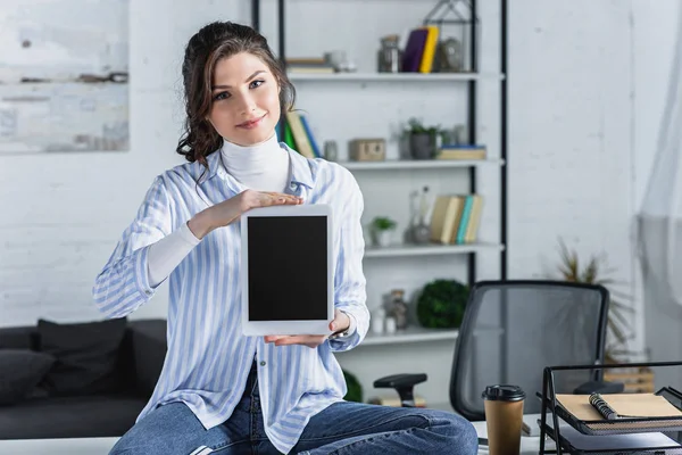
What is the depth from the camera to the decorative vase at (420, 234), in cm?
443.4
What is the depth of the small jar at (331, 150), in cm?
428.5
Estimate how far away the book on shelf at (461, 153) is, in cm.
439.8
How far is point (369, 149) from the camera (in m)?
4.32
